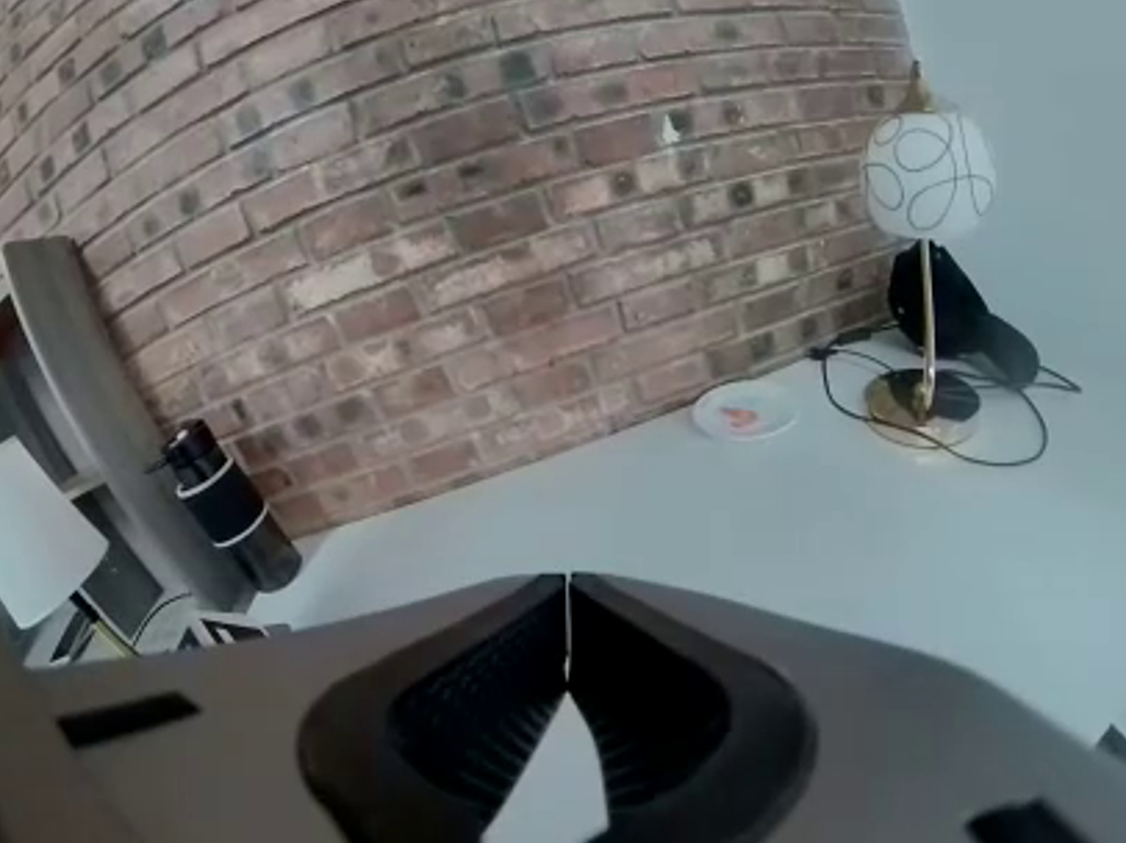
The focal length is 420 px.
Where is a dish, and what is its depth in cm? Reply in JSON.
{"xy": [744, 414], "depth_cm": 57.1}
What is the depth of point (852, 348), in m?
0.640
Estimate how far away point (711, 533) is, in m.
0.414
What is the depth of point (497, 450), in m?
0.611
